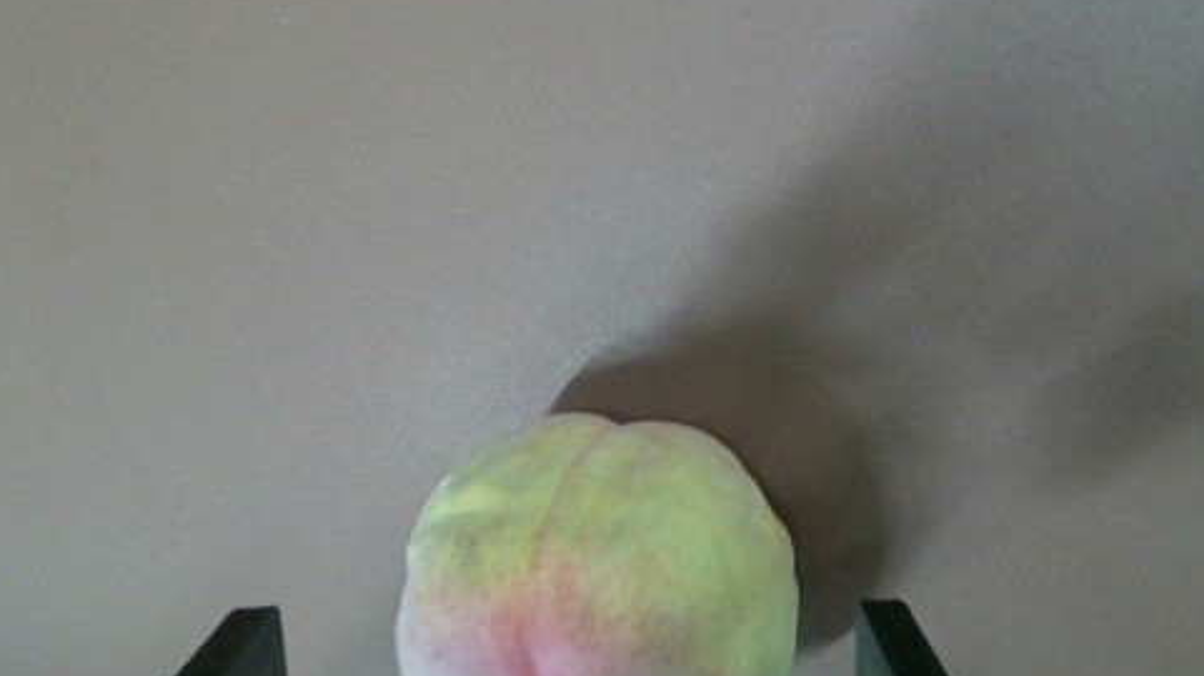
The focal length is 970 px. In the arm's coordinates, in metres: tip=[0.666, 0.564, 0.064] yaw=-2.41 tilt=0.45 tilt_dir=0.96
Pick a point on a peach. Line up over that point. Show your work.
Peach: at (599, 617)
Where the gripper would land: (573, 622)
Error right in the image ≈ 0.005 m
Error up in the image ≈ 0.001 m
Image right, in the arm's axes = (cos(yaw), sin(yaw)) = (cos(-2.41), sin(-2.41)) = (-0.744, -0.668)
Image up, in the arm's axes = (-sin(yaw), cos(yaw)) = (0.668, -0.744)
Move = error right × image right + error up × image up = 0.005 × (-0.744, -0.668) + 0.001 × (0.668, -0.744) = (-0.003, -0.004) m
New position = tip + move = (0.666, 0.564) + (-0.003, -0.004) = (0.663, 0.560) m
Length of the move = √((-0.003)² + (-0.004)²) = 0.005 m
Already lined up (within 0.02 m)? 0.005 < 0.02, so yes
